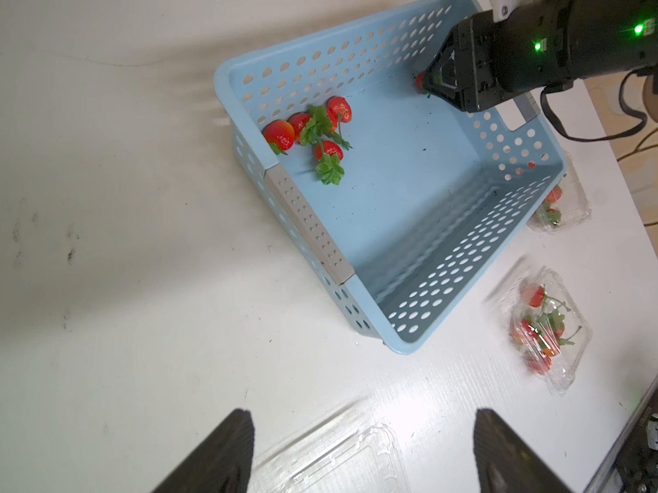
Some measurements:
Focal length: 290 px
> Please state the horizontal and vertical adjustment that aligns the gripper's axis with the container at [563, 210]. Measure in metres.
right by 0.260 metres and down by 0.030 metres
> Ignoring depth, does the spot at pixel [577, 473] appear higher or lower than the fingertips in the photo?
lower
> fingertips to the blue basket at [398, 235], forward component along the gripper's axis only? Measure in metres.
0.218 metres
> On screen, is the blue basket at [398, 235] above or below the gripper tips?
above
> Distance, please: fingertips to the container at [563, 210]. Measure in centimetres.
39.9 centimetres
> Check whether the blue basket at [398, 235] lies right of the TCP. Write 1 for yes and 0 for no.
1
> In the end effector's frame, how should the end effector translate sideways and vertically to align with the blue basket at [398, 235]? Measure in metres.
right by 0.036 metres and down by 0.029 metres
